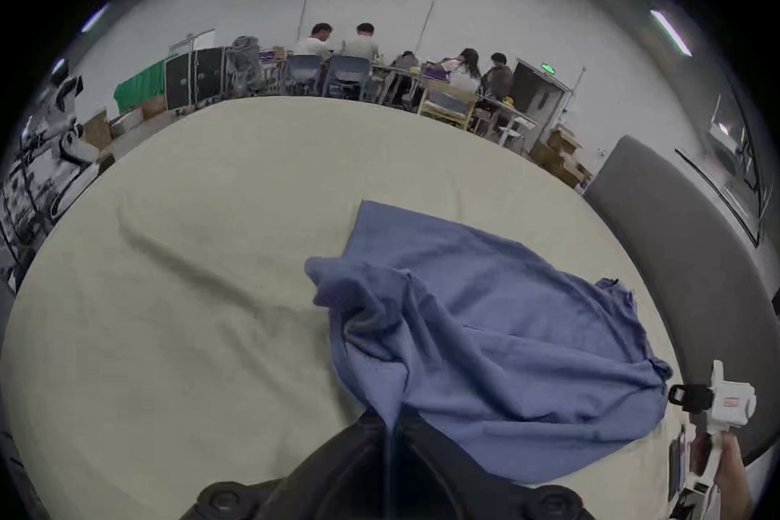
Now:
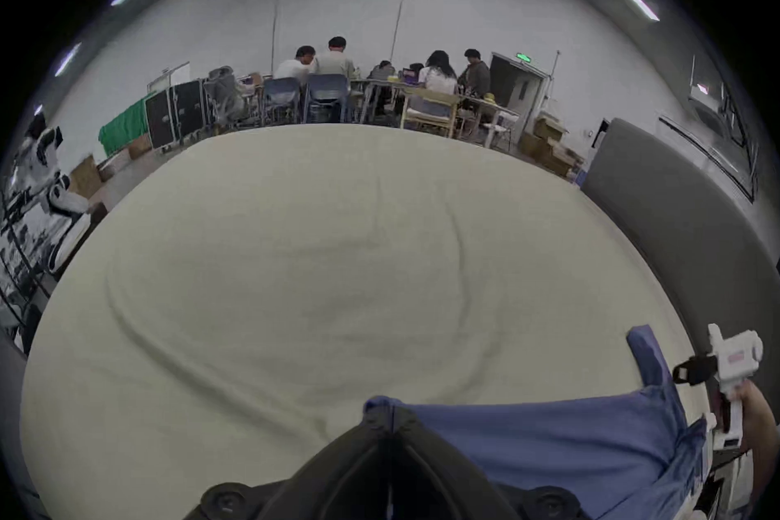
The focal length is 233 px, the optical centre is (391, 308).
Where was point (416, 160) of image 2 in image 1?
[427, 142]
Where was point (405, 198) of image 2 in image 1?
[413, 167]
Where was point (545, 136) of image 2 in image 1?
[558, 148]
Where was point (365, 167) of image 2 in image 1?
[380, 139]
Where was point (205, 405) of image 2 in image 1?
[203, 302]
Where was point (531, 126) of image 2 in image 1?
[545, 136]
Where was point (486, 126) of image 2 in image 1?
[500, 129]
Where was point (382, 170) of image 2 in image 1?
[395, 144]
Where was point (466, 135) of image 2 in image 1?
[480, 134]
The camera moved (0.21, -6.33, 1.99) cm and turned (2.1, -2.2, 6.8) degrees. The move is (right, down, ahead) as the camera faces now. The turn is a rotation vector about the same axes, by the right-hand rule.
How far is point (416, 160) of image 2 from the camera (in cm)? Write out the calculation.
Match in image 1: (427, 142)
Lens distortion: too large to triangulate
Depth by eye: about 51.7 cm
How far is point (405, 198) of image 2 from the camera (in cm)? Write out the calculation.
Match in image 1: (413, 167)
Lens distortion: too large to triangulate
Depth by eye: about 37.3 cm
